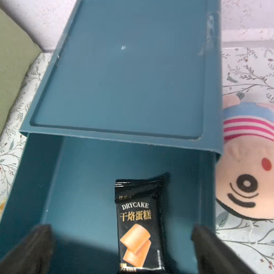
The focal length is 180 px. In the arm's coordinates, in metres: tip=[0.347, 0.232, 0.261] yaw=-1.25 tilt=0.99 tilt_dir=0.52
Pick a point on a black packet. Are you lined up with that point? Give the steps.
Black packet: at (137, 208)
Going straight down, the gripper lands at: (148, 238)
Offset right in the image ≈ -0.009 m
Offset up in the image ≈ 0.024 m
Image right, in the arm's axes = (cos(yaw), sin(yaw)) = (cos(-1.25), sin(-1.25)) = (0.315, -0.949)
Image up, in the arm's axes = (-sin(yaw), cos(yaw)) = (0.949, 0.315)
Move = offset right · image right + offset up · image up = -0.009 · (0.315, -0.949) + 0.024 · (0.949, 0.315) = (0.020, 0.016) m
New position = tip + move = (0.347, 0.232) + (0.020, 0.016) = (0.367, 0.248) m
Distance to move = √(0.020² + 0.016²) = 0.026 m
Lined up (within 0.02 m)? 0.026 ≥ 0.02, so no
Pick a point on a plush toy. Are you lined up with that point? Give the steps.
Plush toy: at (262, 183)
Going straight down, the gripper lands at: (148, 238)
Offset right in the image ≈ 0.132 m
Offset up in the image ≈ 0.056 m
Image right, in the arm's axes = (cos(yaw), sin(yaw)) = (cos(-1.25), sin(-1.25)) = (0.315, -0.949)
Image up, in the arm's axes = (-sin(yaw), cos(yaw)) = (0.949, 0.315)
Move = offset right · image right + offset up · image up = 0.132 · (0.315, -0.949) + 0.056 · (0.949, 0.315) = (0.095, -0.108) m
New position = tip + move = (0.347, 0.232) + (0.095, -0.108) = (0.442, 0.124) m
Distance to move = √(0.095² + (-0.108)²) = 0.144 m
Lined up (within 0.02 m)? 0.144 ≥ 0.02, so no
